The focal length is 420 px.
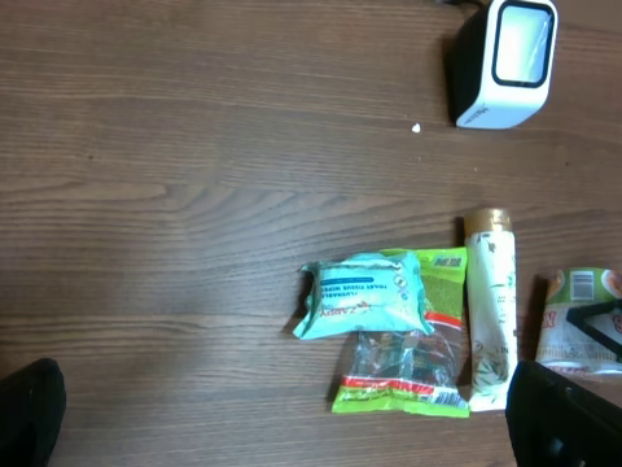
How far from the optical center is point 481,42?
45.6 centimetres

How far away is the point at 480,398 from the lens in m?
0.429

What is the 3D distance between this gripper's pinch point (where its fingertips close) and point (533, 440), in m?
0.053

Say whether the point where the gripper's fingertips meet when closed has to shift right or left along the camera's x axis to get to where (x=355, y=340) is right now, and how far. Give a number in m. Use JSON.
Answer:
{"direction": "right", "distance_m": 0.051}

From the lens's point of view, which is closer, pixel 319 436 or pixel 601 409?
pixel 601 409

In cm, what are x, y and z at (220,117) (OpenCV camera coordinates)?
(-9.3, -11.9, 42.7)

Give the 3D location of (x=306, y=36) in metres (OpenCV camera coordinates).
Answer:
(-0.006, -0.220, 0.472)

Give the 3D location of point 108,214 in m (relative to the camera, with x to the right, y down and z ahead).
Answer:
(-0.190, -0.018, 0.379)

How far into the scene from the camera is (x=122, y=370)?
0.363m

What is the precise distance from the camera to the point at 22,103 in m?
0.370

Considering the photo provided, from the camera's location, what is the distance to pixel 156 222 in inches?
15.42

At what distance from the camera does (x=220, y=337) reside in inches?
15.53

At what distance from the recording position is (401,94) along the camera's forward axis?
498 mm

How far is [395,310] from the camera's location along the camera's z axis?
0.387 m

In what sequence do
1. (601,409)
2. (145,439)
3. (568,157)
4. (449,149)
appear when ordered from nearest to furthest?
(601,409) < (145,439) < (449,149) < (568,157)

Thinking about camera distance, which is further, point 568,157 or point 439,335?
point 568,157

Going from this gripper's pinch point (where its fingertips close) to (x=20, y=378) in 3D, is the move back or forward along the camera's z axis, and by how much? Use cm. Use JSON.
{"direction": "back", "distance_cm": 1.9}

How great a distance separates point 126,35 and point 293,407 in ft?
1.329

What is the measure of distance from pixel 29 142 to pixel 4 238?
0.298 feet

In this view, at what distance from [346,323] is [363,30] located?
1.108 ft

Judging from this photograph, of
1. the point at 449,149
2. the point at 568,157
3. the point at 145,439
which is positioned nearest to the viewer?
the point at 145,439

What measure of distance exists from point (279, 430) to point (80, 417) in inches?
7.03

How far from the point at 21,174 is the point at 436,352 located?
0.425 m

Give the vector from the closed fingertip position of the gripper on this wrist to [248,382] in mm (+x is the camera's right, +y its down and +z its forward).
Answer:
(-52, 107, 302)

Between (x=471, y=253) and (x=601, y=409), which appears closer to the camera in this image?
(x=601, y=409)

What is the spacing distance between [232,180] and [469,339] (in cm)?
29.9

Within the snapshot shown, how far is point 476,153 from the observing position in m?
0.518
